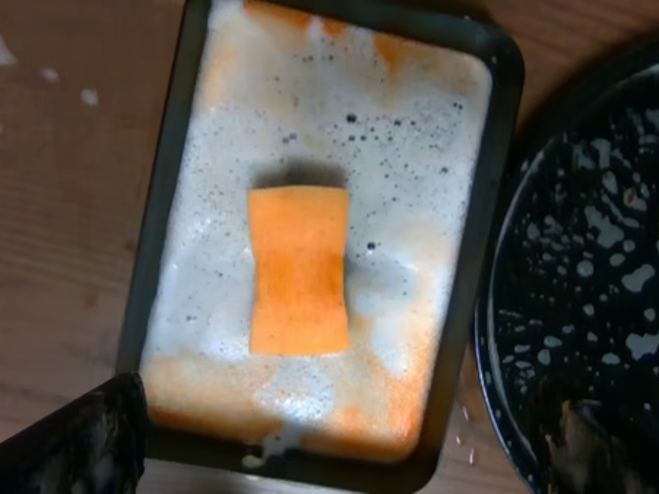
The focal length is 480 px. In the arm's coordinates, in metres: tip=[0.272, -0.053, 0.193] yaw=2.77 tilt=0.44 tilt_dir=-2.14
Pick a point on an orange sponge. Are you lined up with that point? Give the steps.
Orange sponge: at (300, 269)
Going straight down, the gripper lands at: (308, 283)
Error right in the image ≈ -0.004 m
Error up in the image ≈ 0.008 m
Image right, in the arm's axes = (cos(yaw), sin(yaw)) = (cos(2.77), sin(2.77)) = (-0.932, 0.363)
Image up, in the arm's axes = (-sin(yaw), cos(yaw)) = (-0.363, -0.932)
Move = error right × image right + error up × image up = -0.004 × (-0.932, 0.363) + 0.008 × (-0.363, -0.932) = (0.001, -0.009) m
New position = tip + move = (0.272, -0.053) + (0.001, -0.009) = (0.273, -0.062) m
Distance to move = √(0.001² + (-0.009)²) = 0.009 m
Lined up (within 0.02 m)? 0.009 < 0.02, so yes
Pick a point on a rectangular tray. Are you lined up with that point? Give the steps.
Rectangular tray: at (168, 231)
Going straight down, the gripper lands at: (308, 283)
Error right in the image ≈ -0.081 m
Error up in the image ≈ 0.027 m
Image right, in the arm's axes = (cos(yaw), sin(yaw)) = (cos(2.77), sin(2.77)) = (-0.932, 0.363)
Image up, in the arm's axes = (-sin(yaw), cos(yaw)) = (-0.363, -0.932)
Move = error right × image right + error up × image up = -0.081 × (-0.932, 0.363) + 0.027 × (-0.363, -0.932) = (0.066, -0.055) m
New position = tip + move = (0.272, -0.053) + (0.066, -0.055) = (0.338, -0.108) m
Distance to move = √(0.066² + (-0.055)²) = 0.086 m
Lined up (within 0.02 m)? 0.086 ≥ 0.02, so no
